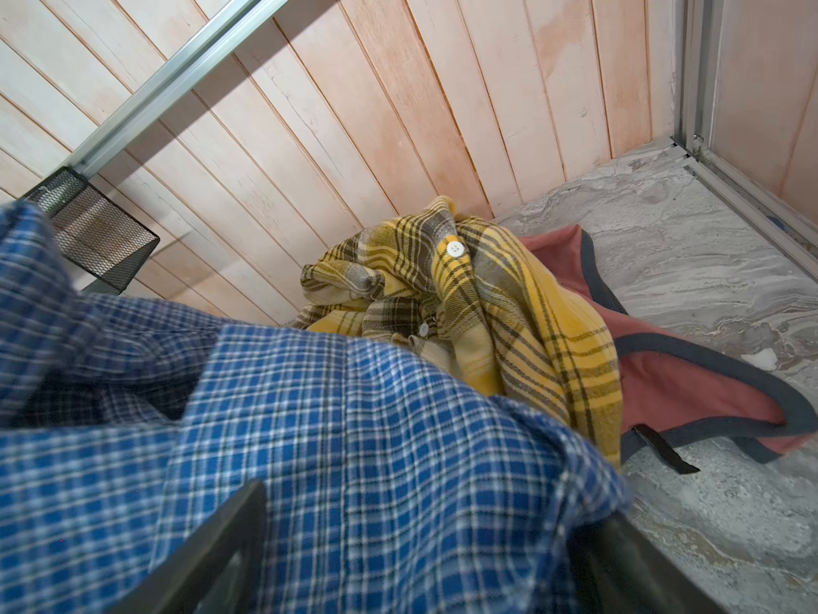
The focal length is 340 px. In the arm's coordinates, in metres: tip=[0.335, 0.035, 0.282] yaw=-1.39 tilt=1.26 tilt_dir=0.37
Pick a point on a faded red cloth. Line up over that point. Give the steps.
Faded red cloth: pixel (690, 388)
Going straight down, the gripper lands at: (584, 586)
Error right in the image ≈ 0.127 m
Error up in the image ≈ 0.114 m
Image right, in the arm's axes = (cos(yaw), sin(yaw)) = (cos(-1.39), sin(-1.39)) = (0.180, -0.984)
Image up, in the arm's axes = (-sin(yaw), cos(yaw)) = (0.984, 0.180)
Move = error right × image right + error up × image up = 0.127 × (0.180, -0.984) + 0.114 × (0.984, 0.180) = (0.135, -0.104) m
Target = tip + move = (0.335, 0.035) + (0.135, -0.104) = (0.470, -0.069) m
Distance to move = √(0.135² + (-0.104)²) = 0.170 m
Lined up already (within 0.02 m)? 0.170 ≥ 0.02, so no
